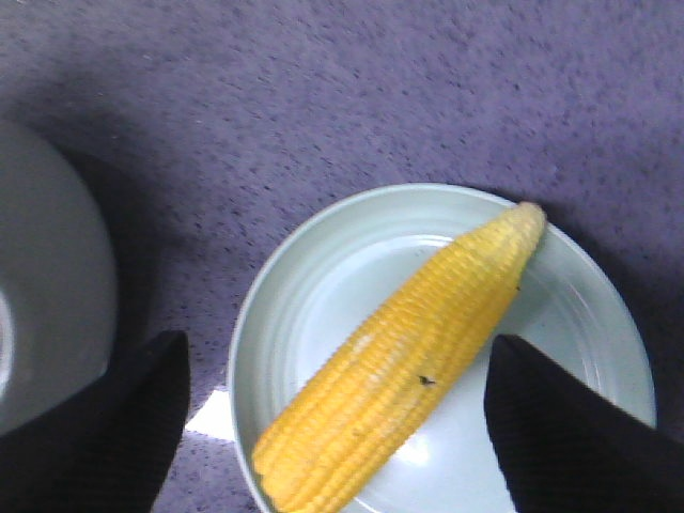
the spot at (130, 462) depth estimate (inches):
3.5
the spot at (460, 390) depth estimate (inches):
10.2
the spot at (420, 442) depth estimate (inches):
10.3
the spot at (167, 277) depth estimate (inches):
12.4
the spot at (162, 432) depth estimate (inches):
4.0
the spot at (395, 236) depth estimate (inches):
10.7
